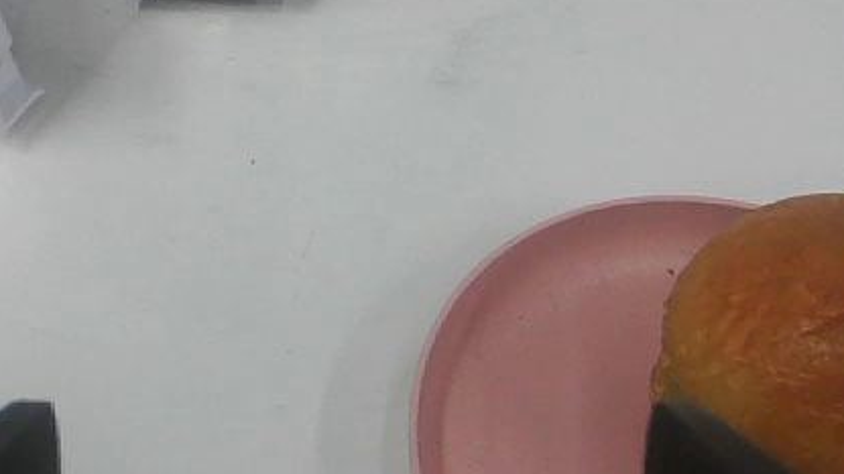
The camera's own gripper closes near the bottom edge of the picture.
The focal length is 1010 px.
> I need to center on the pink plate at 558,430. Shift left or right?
My answer: right.
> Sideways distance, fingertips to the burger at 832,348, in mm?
That's 136 millimetres right.
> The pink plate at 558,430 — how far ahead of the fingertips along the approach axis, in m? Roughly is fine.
Still 0.22 metres.
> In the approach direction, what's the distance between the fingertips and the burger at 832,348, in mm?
Estimated 148 millimetres.
